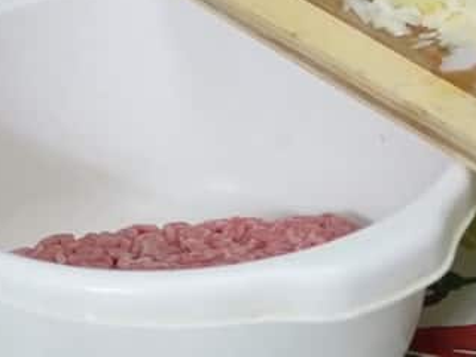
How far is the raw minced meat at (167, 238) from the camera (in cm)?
60.9
